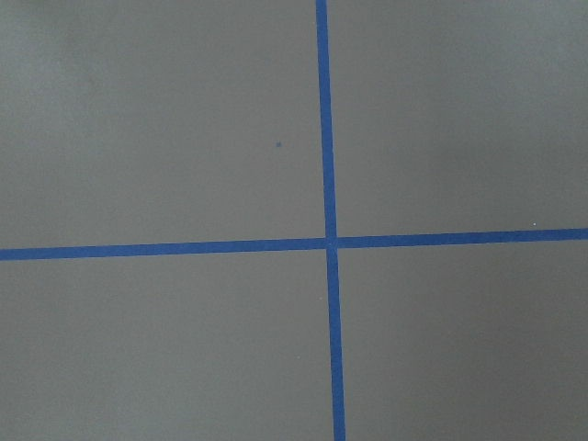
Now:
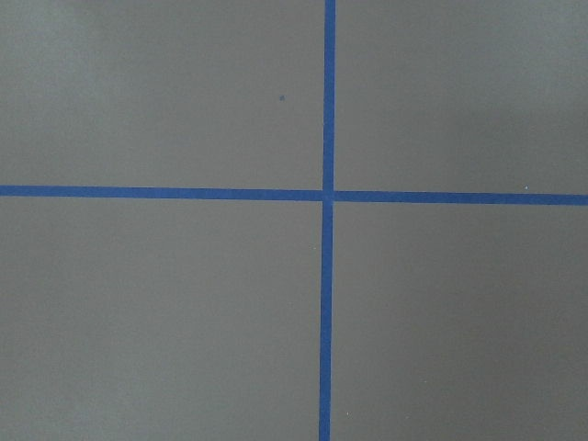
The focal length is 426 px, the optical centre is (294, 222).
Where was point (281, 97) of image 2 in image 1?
[278, 144]
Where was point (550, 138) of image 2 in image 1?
[555, 172]
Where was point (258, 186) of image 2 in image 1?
[259, 236]
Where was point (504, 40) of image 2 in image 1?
[502, 75]
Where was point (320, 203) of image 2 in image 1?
[324, 251]
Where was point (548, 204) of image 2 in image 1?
[557, 239]
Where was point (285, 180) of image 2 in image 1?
[286, 229]
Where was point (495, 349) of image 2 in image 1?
[512, 392]
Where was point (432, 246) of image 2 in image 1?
[441, 289]
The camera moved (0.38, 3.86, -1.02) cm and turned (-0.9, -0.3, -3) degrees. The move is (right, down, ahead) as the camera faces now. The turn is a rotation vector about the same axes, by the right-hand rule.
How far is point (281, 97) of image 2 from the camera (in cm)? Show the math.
In image 1: (278, 144)
Lens distortion: small
Without the rotation = (278, 144) rotated by (0.9, 0.3, 3) degrees = (284, 136)
Parallax in y = 136 - 97 = 39 px
Pixels from centre = 136 - 222 = -86 px
Depth = (focal length * move down - pixels from centre * move ahead) / parallax = (426 * 3.86 - (-86) * (-1.02)) / 39 = (1644.36 - 87.72) / 39 = 1556.64 / 39 = 39.9 cm
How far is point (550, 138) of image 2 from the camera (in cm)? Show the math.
In image 1: (555, 172)
Lens distortion: small
Without the rotation = (555, 172) rotated by (0.9, 0.3, 3) degrees = (561, 179)
Parallax in y = 179 - 138 = 41 px
Pixels from centre = 179 - 222 = -43 px
Depth = (focal length * move down - pixels from centre * move ahead) / parallax = (426 * 3.86 - (-43) * (-1.02)) / 41 = (1644.36 - 43.86) / 41 = 1600.5 / 41 = 39.0 cm
